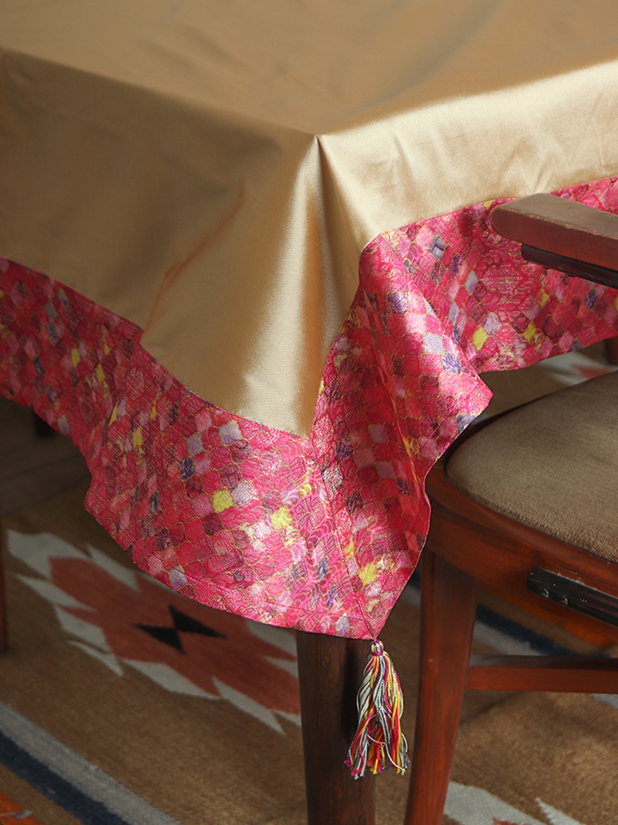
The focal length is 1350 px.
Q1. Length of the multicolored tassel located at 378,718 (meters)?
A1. 0.095 meters

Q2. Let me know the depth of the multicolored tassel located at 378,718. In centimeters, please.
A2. 98.1 centimeters

